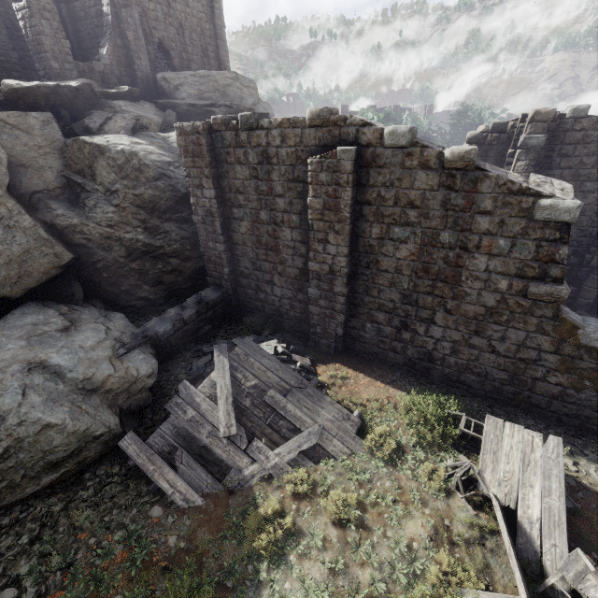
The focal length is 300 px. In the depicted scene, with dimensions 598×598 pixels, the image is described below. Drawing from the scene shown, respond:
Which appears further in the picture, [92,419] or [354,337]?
[354,337]

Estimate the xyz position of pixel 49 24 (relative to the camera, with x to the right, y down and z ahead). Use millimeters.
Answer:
(-12493, -13708, 14945)

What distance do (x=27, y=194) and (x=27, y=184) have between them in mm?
412

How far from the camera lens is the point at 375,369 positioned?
10.3 m

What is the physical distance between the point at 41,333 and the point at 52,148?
7.84m

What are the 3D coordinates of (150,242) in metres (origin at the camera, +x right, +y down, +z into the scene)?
(-6.10, -2.33, 12.32)

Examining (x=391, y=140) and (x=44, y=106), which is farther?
(x=44, y=106)

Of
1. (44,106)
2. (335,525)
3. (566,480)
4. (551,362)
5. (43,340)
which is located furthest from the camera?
(44,106)

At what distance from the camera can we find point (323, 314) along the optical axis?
33.9 feet

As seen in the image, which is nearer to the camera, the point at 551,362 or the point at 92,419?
the point at 92,419

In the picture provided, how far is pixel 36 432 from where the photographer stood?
21.1 ft

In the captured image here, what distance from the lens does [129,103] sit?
16766mm

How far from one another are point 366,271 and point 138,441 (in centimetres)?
750

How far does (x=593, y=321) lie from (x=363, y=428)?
624 cm

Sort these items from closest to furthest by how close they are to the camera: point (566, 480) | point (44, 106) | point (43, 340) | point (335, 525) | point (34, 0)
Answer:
1. point (335, 525)
2. point (566, 480)
3. point (43, 340)
4. point (44, 106)
5. point (34, 0)

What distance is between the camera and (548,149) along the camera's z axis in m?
12.8

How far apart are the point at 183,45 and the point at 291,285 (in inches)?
929

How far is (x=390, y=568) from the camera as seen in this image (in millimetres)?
5387

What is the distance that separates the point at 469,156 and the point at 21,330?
43.2 feet

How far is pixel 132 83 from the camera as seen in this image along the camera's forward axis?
19562 millimetres

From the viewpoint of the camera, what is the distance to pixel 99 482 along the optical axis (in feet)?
22.0

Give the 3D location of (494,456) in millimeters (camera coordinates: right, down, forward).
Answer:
(4475, 3600, 6836)

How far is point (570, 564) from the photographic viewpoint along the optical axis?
16.7 feet
